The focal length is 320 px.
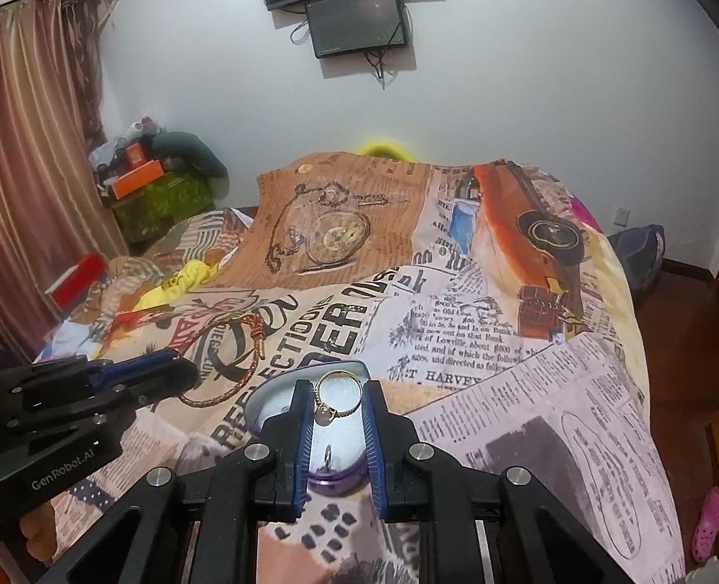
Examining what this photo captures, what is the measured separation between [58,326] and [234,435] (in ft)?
3.066

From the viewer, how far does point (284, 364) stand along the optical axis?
0.956 ft

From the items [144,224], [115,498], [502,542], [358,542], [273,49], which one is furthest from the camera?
[144,224]

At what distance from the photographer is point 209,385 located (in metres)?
0.281

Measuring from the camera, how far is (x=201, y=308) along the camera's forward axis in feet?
1.467

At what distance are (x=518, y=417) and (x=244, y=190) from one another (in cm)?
178.8

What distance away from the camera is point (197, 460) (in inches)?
7.77

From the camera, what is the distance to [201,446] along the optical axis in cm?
20.8

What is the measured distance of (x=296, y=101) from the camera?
1.295m

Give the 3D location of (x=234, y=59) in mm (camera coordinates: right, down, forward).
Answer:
(-582, -1175, 1186)

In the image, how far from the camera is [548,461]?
17.2 cm

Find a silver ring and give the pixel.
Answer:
[324,415]

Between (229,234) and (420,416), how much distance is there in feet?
3.212

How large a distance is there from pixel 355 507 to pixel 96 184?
2.028m

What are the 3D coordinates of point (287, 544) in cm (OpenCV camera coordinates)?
(-4.1, 15.5, 14.8)

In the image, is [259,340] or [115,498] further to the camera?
[259,340]

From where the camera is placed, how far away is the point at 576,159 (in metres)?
1.097

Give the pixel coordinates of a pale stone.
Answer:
(337, 391)

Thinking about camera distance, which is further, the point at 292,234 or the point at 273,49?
the point at 273,49
